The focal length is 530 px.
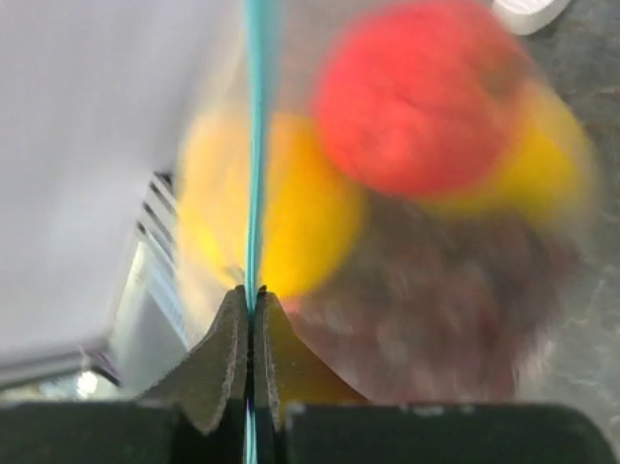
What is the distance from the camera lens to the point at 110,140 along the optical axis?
56.1 cm

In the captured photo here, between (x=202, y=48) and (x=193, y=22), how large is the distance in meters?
0.032

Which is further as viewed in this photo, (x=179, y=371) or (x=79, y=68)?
(x=79, y=68)

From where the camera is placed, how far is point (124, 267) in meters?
0.684

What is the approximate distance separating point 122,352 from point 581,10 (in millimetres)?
639

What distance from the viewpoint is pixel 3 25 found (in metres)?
0.427

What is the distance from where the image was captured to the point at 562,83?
12.32 inches

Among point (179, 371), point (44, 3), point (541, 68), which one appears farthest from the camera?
point (44, 3)

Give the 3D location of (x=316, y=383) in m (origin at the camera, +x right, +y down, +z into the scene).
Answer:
(0.001, 0.023, 0.083)

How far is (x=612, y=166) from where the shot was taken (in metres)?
0.298

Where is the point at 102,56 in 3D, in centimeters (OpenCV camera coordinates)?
(-20.3, -17.2, 49.9)

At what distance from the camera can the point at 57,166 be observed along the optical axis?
0.538 m

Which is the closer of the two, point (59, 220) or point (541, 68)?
point (541, 68)

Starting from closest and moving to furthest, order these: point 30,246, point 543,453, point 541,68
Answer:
point 543,453 < point 541,68 < point 30,246

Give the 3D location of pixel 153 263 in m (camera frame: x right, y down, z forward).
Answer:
(-0.191, 0.039, 0.636)

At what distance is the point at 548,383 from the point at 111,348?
1.926 feet

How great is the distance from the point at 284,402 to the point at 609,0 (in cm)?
31.1

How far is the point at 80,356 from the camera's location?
2.273 ft

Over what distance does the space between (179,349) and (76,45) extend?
345 millimetres

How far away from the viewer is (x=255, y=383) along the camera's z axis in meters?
0.086

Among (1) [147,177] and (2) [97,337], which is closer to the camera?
(1) [147,177]

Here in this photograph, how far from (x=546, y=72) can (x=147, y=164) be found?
17.31 inches

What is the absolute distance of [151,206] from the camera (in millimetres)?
635
